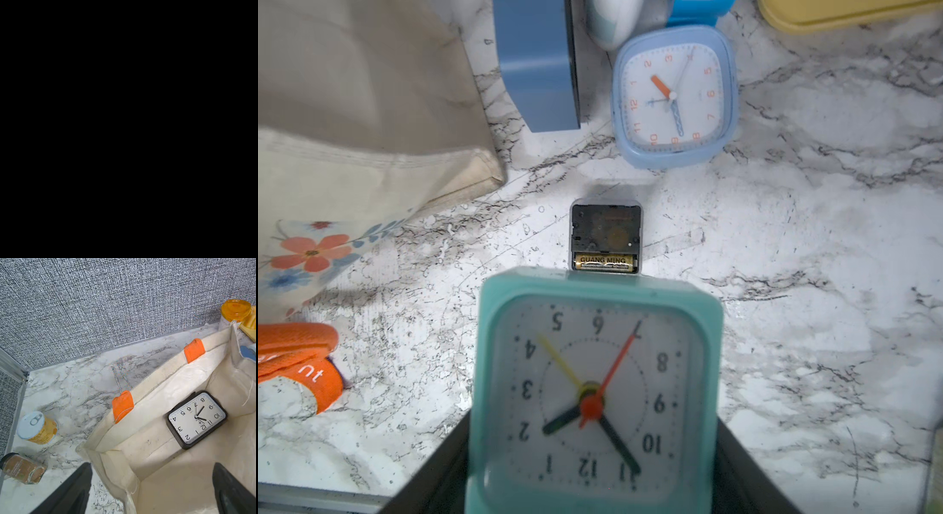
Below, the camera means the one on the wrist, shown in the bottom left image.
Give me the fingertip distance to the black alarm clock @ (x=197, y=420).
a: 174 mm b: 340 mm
b: 340 mm
